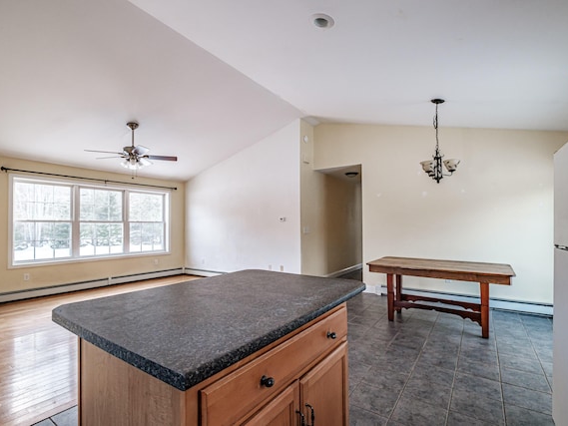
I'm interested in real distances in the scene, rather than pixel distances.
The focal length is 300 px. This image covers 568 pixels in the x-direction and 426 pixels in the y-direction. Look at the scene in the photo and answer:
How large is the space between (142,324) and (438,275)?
3.13 meters

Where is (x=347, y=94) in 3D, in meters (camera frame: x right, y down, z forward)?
(0.80, -1.49, 3.67)

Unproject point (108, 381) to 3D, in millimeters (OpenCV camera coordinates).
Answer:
(-596, 573, 1019)

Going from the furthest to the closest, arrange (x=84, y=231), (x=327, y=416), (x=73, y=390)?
(x=84, y=231), (x=73, y=390), (x=327, y=416)

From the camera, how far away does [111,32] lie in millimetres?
2853

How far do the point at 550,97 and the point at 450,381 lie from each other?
9.20 feet

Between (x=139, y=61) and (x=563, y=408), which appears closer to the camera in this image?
(x=563, y=408)

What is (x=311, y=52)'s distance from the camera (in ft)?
9.00

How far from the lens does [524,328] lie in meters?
3.36

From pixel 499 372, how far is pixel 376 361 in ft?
3.23

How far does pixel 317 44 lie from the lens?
2.57 metres

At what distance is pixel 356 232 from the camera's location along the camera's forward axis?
25.7ft

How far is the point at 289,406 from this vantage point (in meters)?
1.06

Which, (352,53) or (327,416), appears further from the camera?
(352,53)

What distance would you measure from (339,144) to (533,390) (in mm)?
4312

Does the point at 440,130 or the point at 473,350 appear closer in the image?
the point at 473,350

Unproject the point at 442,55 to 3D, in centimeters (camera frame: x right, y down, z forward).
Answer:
(128, -127, 234)

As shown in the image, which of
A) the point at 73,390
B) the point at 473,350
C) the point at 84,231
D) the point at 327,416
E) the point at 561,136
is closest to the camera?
the point at 327,416

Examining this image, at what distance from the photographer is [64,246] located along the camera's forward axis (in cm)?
547

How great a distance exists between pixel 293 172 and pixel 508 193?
3301mm

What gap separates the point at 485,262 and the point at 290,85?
349 centimetres

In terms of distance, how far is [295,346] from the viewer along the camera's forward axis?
1089 mm

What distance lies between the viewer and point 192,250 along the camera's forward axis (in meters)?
7.19
